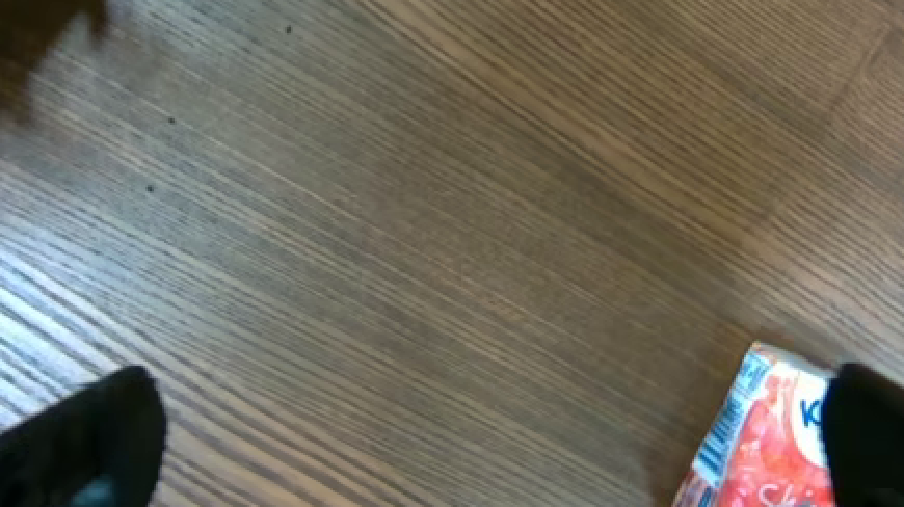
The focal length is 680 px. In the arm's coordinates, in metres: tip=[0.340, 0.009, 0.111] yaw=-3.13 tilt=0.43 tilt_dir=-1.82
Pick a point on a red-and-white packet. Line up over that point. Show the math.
Red-and-white packet: at (755, 493)
Going straight down, the gripper lands at: (448, 253)
Error right in the picture ~ 0.094 m
Error up in the picture ~ -0.070 m
Picture right, in the arm's axes = (cos(yaw), sin(yaw)) = (cos(-3.13), sin(-3.13)) = (-1.000, -0.012)
Picture up, in the arm's axes = (-sin(yaw), cos(yaw)) = (0.012, -1.000)
Move = error right * picture right + error up * picture up = 0.094 * (-1.000, -0.012) + (-0.070) * (0.012, -1.000) = (-0.095, 0.069) m
Target = tip + move = (0.340, 0.009) + (-0.095, 0.069) = (0.245, 0.078) m
Length of the move = sqrt((-0.095)**2 + 0.069**2) = 0.117 m
Already lined up (within 0.02 m)? 0.117 >= 0.02, so no
